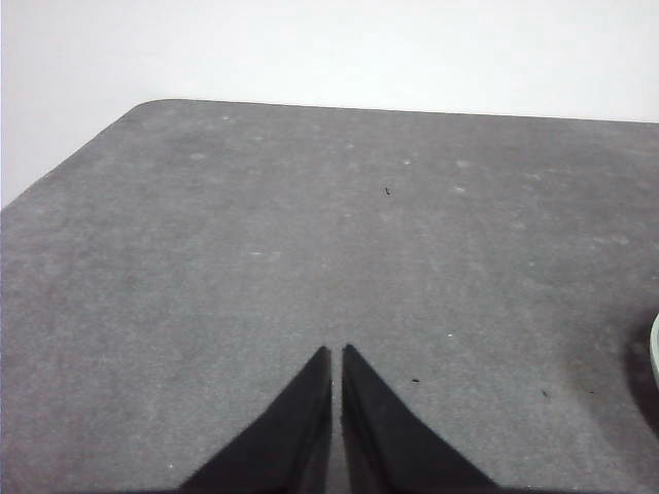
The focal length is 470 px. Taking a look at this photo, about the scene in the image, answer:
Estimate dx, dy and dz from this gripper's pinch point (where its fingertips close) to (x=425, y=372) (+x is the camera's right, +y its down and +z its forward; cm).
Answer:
(5.1, 4.4, 15.3)

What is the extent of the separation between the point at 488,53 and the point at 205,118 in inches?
16.06

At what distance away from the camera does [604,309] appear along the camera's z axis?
1.090 ft

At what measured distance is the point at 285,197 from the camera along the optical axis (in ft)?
1.503

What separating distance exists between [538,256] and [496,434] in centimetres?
18.9

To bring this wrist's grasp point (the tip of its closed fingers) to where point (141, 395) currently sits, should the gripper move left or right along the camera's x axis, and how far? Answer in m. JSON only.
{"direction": "left", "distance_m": 0.106}

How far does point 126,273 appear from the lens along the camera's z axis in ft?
1.125

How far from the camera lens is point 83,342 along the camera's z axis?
11.18 inches

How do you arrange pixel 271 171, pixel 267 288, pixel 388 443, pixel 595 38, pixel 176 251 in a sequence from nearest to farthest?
1. pixel 388 443
2. pixel 267 288
3. pixel 176 251
4. pixel 271 171
5. pixel 595 38

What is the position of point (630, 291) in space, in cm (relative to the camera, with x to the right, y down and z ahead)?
(21.9, 3.3, 35.2)

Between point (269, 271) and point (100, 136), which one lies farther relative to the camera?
point (100, 136)

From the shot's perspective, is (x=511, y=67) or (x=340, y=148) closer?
(x=340, y=148)

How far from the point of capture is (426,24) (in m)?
0.645

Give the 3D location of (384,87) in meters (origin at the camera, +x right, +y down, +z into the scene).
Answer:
(0.070, -0.236, 0.691)

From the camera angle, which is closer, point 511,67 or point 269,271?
point 269,271

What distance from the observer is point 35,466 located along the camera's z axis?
21.6 cm

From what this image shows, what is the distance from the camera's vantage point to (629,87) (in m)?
0.690

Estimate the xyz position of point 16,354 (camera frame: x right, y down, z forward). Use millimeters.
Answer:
(-186, 62, 273)

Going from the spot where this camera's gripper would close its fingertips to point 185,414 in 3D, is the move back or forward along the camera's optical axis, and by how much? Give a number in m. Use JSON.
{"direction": "forward", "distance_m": 0.121}

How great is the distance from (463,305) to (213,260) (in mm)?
189

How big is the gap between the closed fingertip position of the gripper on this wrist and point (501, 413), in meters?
0.169

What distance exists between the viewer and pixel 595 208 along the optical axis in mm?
466

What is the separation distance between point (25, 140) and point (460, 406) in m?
0.772

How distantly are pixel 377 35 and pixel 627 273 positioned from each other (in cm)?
45.7

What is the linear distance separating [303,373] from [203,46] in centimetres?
66.3

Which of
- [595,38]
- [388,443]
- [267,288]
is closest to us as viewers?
[388,443]

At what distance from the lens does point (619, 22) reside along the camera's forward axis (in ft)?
2.106
